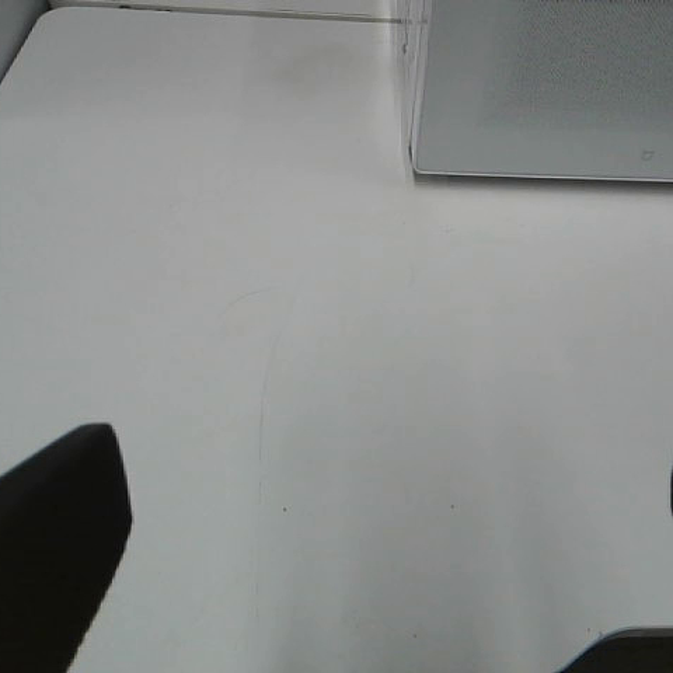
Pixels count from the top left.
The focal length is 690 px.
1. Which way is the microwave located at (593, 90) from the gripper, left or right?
Going by the photo, right.
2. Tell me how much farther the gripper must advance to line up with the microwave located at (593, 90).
I'd say 0.404 m.
